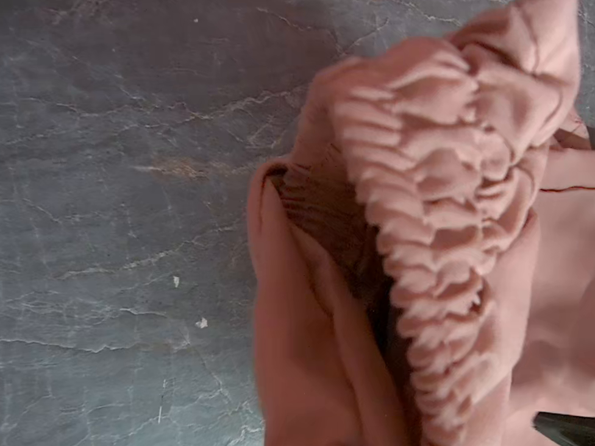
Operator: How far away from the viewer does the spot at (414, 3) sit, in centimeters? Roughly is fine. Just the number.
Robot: 31
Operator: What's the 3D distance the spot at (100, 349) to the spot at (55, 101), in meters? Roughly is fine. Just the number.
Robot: 0.13
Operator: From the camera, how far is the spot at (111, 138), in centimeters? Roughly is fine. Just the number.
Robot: 28
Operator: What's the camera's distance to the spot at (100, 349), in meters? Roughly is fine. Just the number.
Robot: 0.27
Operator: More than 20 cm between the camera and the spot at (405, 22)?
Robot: yes
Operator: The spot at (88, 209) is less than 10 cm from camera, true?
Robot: no
